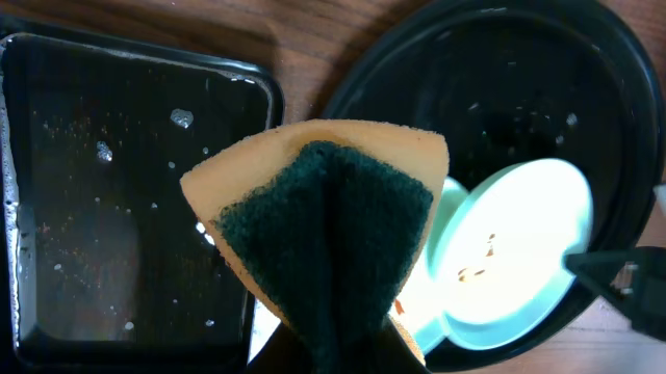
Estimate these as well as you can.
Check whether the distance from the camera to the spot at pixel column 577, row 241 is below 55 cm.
yes
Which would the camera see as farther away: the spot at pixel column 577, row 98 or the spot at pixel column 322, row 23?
I think the spot at pixel column 577, row 98.
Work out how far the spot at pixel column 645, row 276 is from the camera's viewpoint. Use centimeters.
27.5 cm, roughly.
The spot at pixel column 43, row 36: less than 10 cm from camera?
no
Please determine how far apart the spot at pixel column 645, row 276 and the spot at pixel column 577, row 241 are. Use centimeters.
It comes to 6.6 cm.
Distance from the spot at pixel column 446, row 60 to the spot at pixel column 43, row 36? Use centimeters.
approx 28.3 cm
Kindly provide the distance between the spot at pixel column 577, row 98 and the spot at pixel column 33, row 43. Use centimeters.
It comes to 42.5 cm.
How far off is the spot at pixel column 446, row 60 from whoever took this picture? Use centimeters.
26.9 cm from the camera.
